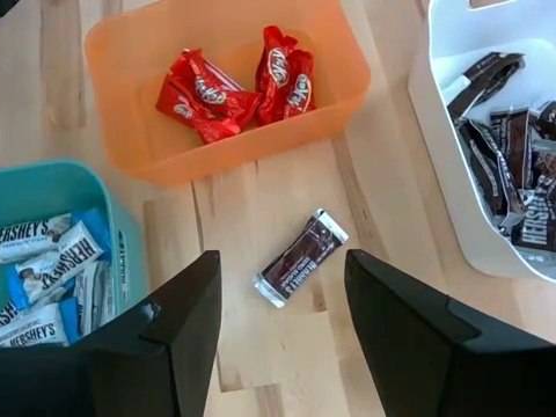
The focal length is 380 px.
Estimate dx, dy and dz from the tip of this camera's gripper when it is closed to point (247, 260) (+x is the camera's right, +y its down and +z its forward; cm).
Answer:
(-2.9, 2.2, 18.0)

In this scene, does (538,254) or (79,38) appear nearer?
(538,254)

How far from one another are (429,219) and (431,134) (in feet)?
0.21

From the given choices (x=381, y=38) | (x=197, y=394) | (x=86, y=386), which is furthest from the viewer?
(x=381, y=38)

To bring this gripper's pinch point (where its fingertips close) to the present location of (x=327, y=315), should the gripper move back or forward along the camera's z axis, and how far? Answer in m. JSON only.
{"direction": "forward", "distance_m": 0.168}

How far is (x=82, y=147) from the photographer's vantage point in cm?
32.0

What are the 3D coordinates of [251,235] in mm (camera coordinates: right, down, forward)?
(-21, 21, 294)

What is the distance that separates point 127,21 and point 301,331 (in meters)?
0.26

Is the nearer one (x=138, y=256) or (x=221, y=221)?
(x=138, y=256)

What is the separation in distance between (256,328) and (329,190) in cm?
11.9

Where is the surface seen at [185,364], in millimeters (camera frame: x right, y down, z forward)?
(-16, 27, 65)

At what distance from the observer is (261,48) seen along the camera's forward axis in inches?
12.88

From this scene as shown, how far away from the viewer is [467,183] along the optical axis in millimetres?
242

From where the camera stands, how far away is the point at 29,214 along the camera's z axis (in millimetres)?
285

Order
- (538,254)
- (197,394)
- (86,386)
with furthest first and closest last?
(538,254) → (197,394) → (86,386)

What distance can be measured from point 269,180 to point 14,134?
0.24 metres

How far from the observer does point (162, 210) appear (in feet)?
0.99

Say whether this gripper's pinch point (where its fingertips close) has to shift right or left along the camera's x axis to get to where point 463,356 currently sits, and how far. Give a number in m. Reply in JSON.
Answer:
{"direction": "right", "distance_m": 0.025}

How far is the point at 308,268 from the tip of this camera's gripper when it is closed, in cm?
16.8

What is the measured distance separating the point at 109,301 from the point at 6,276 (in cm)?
9.8

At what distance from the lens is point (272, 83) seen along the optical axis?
0.29 metres

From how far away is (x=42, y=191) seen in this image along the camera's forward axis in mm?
258

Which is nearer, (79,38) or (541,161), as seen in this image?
(541,161)

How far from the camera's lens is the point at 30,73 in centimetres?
34.1

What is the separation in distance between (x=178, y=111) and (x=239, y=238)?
111mm

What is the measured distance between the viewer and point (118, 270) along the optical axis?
0.718 ft

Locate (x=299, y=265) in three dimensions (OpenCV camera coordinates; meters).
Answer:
(0.015, 0.041, 0.275)
